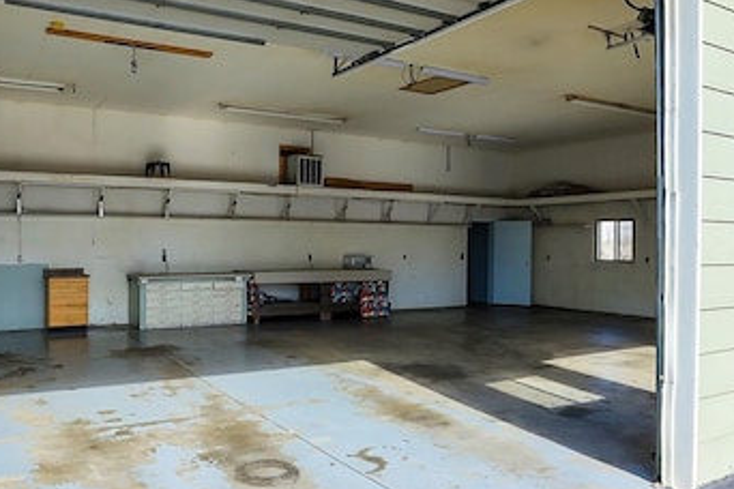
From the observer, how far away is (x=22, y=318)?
8.20 meters

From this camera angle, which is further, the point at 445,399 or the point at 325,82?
the point at 325,82

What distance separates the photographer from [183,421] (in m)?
4.27

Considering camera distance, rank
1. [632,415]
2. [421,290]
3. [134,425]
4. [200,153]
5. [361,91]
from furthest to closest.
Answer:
[421,290], [200,153], [361,91], [632,415], [134,425]

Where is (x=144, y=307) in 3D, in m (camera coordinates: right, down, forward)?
(-3.41, 0.96, 8.63)

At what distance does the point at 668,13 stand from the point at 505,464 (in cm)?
276

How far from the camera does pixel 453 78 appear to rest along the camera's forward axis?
7189 mm

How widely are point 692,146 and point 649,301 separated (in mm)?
8767

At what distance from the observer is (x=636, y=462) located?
384 centimetres

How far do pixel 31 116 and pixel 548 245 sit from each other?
10355 millimetres

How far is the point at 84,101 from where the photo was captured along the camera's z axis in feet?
26.9

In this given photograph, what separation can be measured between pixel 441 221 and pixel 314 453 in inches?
373

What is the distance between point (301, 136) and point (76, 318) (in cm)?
498

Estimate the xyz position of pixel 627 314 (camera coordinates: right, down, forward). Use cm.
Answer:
(477, 131, 1177)

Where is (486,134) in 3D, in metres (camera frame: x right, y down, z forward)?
(2.12, -2.05, 11.36)

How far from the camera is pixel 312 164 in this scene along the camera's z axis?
10418 mm

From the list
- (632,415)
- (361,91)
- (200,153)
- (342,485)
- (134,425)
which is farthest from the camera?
(200,153)

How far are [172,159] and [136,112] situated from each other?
36.5 inches

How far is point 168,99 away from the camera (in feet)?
27.2

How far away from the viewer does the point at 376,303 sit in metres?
11.1

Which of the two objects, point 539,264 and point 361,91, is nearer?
point 361,91

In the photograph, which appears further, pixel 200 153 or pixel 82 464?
pixel 200 153

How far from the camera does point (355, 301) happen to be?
1089cm
